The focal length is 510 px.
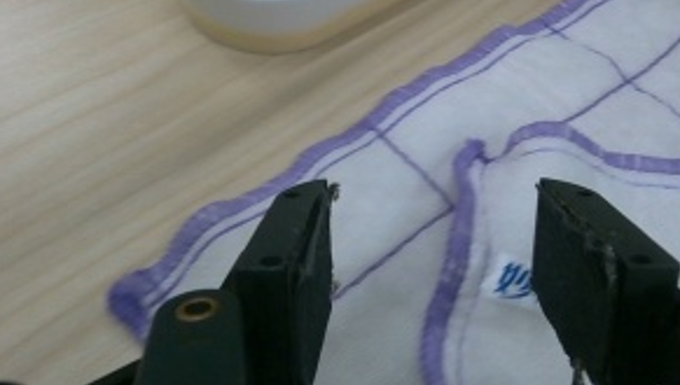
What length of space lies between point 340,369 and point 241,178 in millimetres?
64

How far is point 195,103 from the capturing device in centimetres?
17.3

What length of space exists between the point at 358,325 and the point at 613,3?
18.0 centimetres

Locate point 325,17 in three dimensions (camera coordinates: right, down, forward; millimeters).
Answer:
(-5, -62, 180)

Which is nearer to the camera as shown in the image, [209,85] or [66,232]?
[66,232]

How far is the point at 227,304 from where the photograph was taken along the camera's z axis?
0.230 ft

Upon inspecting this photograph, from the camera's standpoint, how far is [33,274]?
0.469 feet

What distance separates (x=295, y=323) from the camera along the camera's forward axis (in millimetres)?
73

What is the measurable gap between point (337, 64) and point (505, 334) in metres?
0.109

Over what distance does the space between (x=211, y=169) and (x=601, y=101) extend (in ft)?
0.465

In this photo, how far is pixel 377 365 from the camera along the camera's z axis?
0.438ft

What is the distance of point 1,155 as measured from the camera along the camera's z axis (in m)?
0.160

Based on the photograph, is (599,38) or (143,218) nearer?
(143,218)

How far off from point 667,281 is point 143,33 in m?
0.181

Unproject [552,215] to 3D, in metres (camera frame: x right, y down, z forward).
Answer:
(0.038, 0.004, 0.088)

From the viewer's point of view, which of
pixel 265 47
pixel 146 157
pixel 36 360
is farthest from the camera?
pixel 265 47

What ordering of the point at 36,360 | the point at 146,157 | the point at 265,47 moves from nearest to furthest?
the point at 36,360, the point at 146,157, the point at 265,47

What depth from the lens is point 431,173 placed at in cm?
16.3

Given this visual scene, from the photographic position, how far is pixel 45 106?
0.557 ft

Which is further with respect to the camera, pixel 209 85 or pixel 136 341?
pixel 209 85

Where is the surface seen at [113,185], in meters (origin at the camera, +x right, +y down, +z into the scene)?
(-0.066, -0.002, 0.157)

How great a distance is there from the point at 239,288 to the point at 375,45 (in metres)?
0.138

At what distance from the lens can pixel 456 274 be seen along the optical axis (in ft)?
0.473
